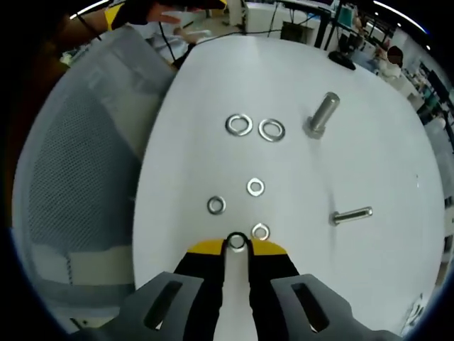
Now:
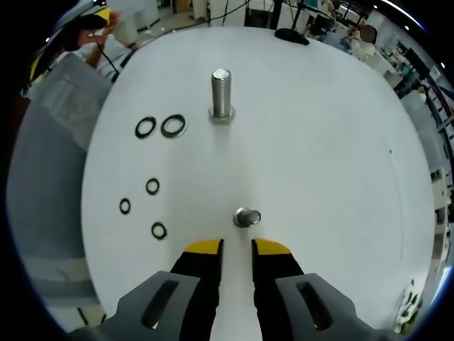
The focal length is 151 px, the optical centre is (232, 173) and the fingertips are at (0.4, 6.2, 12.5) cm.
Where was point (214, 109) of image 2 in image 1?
[311, 122]
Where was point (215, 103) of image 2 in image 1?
[315, 118]
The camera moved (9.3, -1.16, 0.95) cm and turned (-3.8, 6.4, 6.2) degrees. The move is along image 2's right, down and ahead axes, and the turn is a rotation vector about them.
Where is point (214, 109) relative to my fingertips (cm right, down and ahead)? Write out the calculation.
In image 1: (311, 122)
Lens distortion: too large to triangulate
Estimated depth ≈ 15.9 cm
Right of the camera ≈ -2.0 cm
Down from the camera ≈ -7.3 cm
From the fingertips = (right, down, depth) - fingertips = (-2.0, -7.3, 15.9) - (0.4, 6.2, 12.5) = (-2.4, -13.5, 3.4) cm
Is that point where the fingertips would close? no
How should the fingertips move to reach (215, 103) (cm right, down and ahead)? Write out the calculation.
In image 1: (315, 118)
Lens distortion: too large to triangulate
Estimated depth ≈ 14.9 cm
Right of the camera ≈ -1.8 cm
Down from the camera ≈ -7.5 cm
From the fingertips = (right, down, depth) - fingertips = (-1.8, -7.5, 14.9) - (0.4, 6.2, 12.5) = (-2.2, -13.7, 2.4) cm
Is that point where the fingertips would close? no
